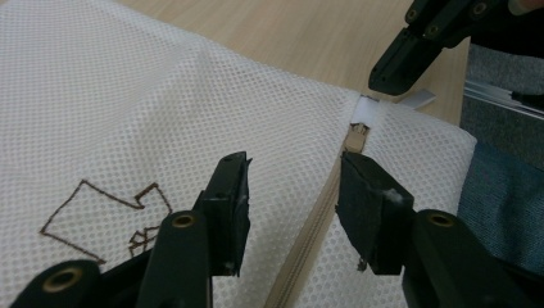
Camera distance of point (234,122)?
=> 19.1 centimeters.
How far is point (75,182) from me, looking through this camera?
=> 16.4 centimeters.
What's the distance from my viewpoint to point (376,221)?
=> 7.1 centimeters.
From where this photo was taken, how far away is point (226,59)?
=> 21.3 centimeters.
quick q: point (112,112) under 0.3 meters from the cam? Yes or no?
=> Yes.
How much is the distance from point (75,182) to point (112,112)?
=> 5.4 centimeters.
